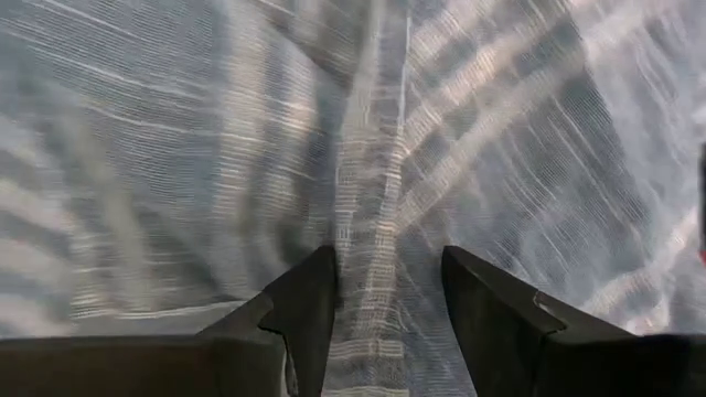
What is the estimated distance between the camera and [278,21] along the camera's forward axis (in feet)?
0.34

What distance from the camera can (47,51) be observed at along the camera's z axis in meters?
0.09

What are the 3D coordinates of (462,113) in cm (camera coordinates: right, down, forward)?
(3.5, -2.9, 11.7)

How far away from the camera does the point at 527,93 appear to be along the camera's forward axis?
0.12 m

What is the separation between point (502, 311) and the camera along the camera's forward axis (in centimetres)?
7.0

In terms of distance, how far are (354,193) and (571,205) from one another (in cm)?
8.3

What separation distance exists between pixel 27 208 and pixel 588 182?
17.5 centimetres

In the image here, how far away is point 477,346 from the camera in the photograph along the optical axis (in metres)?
0.08

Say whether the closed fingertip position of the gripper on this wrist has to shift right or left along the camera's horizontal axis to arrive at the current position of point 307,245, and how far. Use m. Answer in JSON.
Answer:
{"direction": "left", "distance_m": 0.025}

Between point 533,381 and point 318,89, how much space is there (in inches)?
3.52

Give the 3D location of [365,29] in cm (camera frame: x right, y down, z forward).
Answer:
(0.3, -5.3, 10.8)

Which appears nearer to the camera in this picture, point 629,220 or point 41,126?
point 41,126

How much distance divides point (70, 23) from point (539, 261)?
0.518 feet

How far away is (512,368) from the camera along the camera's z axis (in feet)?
0.22

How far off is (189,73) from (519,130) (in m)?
0.11

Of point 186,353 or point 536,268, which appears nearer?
point 186,353

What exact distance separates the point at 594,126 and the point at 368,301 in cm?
10.4

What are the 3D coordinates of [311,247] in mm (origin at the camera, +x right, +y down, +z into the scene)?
(-13, 13, 106)

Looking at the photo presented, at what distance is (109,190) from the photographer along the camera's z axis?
0.310ft

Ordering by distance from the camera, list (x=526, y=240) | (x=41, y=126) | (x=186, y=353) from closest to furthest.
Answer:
1. (x=186, y=353)
2. (x=41, y=126)
3. (x=526, y=240)

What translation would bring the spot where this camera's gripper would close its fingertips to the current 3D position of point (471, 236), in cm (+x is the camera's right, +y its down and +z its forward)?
(2.8, -0.8, 1.0)

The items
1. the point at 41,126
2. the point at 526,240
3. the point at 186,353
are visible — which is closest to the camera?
the point at 186,353

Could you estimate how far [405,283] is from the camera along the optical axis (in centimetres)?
11.0

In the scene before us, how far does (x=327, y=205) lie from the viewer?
10.7 centimetres

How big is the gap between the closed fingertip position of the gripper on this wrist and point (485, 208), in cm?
3.9

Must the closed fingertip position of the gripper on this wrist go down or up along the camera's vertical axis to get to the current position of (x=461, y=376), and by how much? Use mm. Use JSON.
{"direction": "down", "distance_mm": 39}
